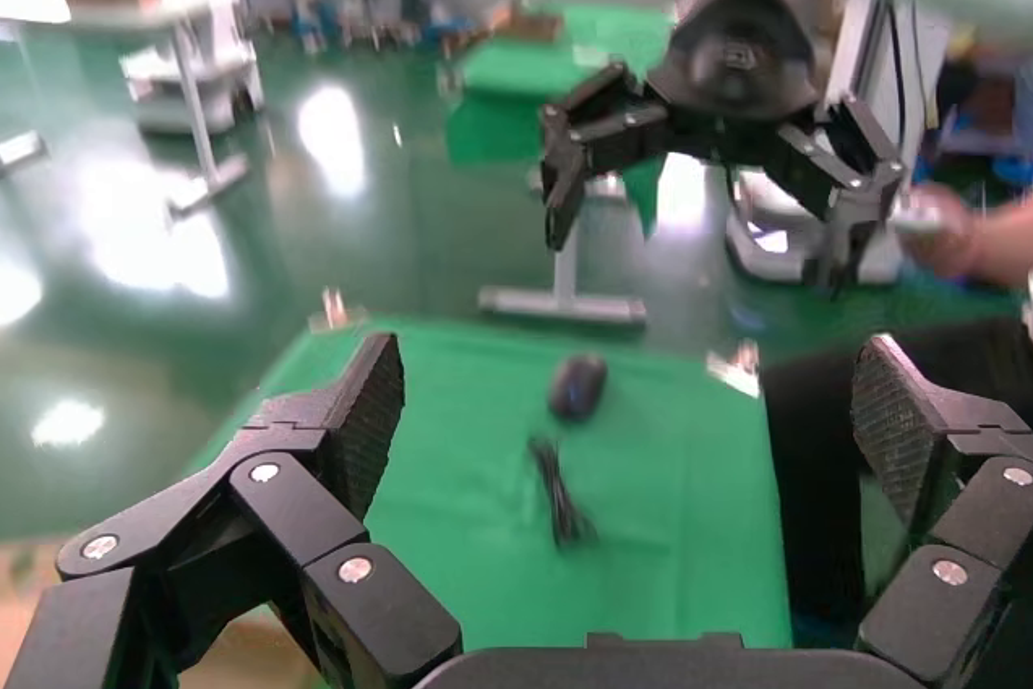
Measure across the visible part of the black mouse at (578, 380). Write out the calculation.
Physical size ≈ 7.4 cm
Edge pixels: (566, 421), (587, 356)
Apparent size = √((587 - 566)² + (421 - 356)²) = 68 px
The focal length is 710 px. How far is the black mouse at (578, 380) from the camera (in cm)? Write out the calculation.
Distance = focal length · physical size / apparent size = 710 · 7.4 / 68 = 77.3 cm
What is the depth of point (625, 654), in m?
0.07
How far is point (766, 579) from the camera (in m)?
0.61
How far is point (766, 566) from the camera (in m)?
0.62
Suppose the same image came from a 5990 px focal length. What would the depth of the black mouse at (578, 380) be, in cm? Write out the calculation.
Distance = focal length · physical size / apparent size = 5990 · 7.4 / 68 = 651.9 cm
